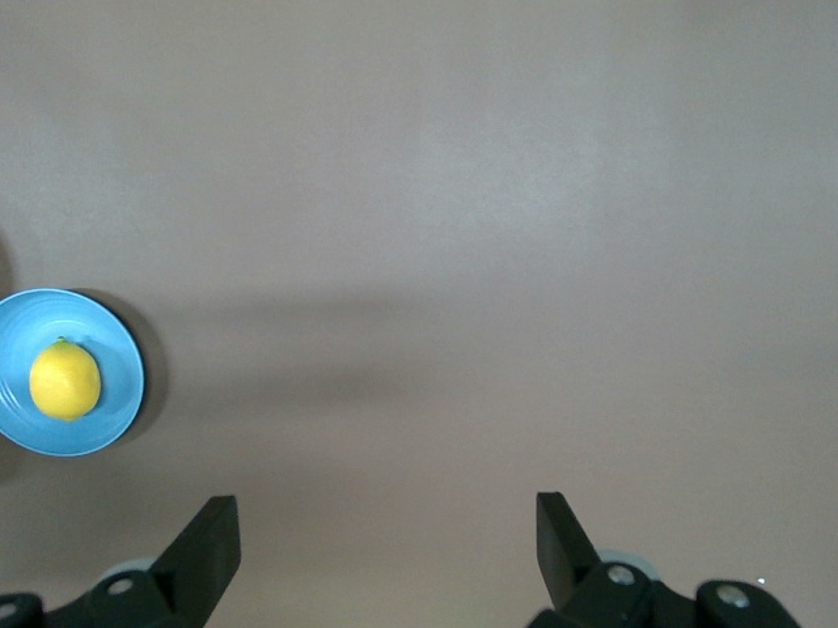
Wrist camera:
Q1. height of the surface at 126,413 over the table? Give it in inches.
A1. 0.7

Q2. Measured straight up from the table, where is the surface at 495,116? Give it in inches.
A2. 0.0

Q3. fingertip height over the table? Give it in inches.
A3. 16.8

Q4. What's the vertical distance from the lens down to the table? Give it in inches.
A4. 22.8

